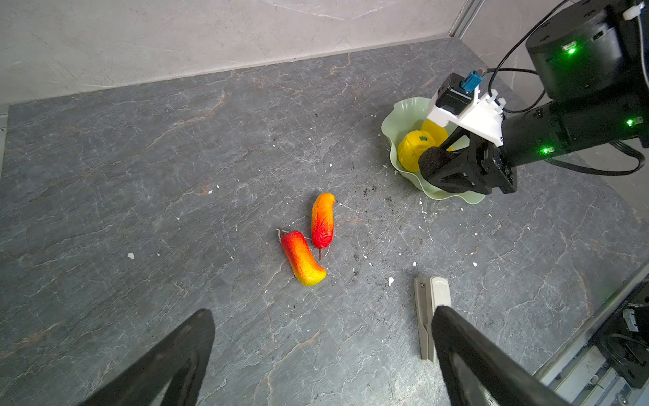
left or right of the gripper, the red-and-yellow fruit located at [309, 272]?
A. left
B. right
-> A
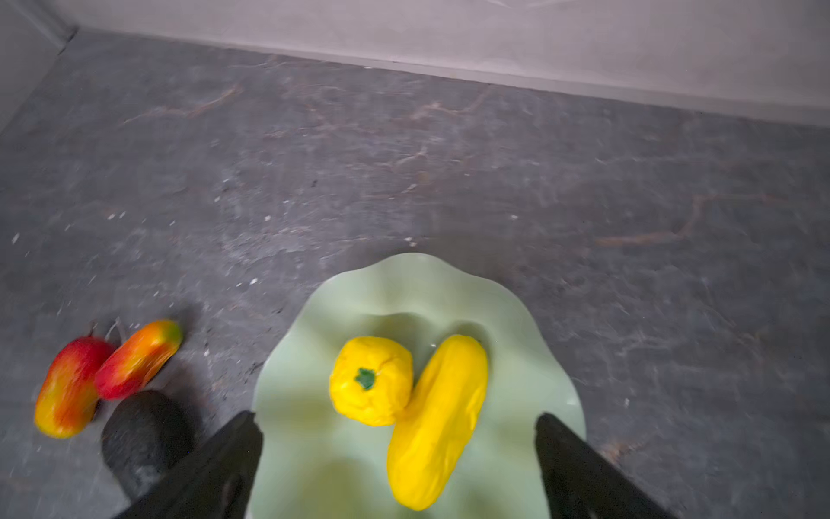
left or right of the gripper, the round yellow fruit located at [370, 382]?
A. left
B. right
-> A
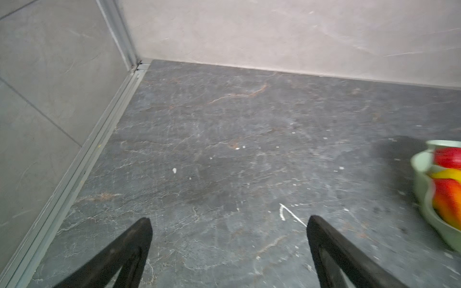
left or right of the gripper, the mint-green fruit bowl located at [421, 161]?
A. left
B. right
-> B
